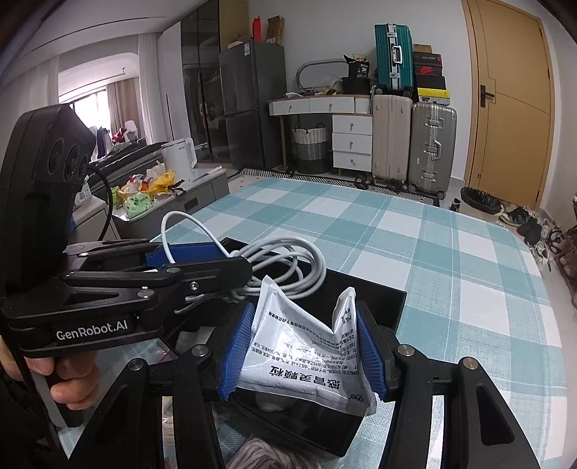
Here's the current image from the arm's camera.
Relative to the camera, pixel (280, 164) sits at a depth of 237.6 centimetres.
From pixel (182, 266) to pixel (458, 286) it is 29.9 centimetres.
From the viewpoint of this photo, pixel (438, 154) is 132.7 centimetres away.
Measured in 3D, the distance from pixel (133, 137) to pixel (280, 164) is 305.5 centimetres.
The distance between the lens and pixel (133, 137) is 319.2 centimetres.
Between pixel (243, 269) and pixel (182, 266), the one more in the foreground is pixel (182, 266).
